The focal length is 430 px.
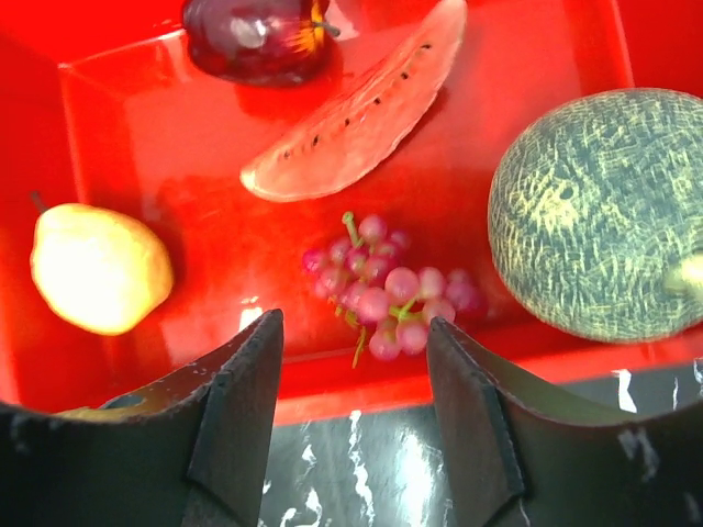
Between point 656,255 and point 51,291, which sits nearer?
point 656,255

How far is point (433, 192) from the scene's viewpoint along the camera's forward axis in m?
0.293

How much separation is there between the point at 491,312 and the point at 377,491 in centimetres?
14.9

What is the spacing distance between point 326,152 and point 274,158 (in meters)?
0.032

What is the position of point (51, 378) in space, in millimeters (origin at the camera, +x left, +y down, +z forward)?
(196, 71, 273)

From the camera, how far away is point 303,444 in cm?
30.9

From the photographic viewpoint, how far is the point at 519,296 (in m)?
0.218

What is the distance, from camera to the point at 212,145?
1.032 feet

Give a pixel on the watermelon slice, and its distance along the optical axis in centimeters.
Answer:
(357, 110), 25.3 centimeters

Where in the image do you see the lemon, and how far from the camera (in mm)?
[99,269], 259 mm

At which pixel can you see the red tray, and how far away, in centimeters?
(143,143), 32.1 centimeters

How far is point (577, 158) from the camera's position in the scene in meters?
0.175

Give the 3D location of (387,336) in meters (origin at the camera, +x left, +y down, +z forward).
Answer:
(-0.017, 0.038, 0.239)

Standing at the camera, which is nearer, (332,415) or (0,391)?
(332,415)

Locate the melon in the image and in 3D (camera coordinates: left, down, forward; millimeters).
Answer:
(599, 214), at (-96, -21, 168)

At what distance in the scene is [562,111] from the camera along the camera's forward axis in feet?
0.646

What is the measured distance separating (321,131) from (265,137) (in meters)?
0.080

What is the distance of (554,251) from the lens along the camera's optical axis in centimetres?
18.1

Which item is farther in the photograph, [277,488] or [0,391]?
[277,488]

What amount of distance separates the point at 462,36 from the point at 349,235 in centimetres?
15.8

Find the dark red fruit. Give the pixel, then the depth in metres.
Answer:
[258,37], 0.246 metres

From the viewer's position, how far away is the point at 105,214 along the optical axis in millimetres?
273

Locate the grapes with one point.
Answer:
(383, 284)
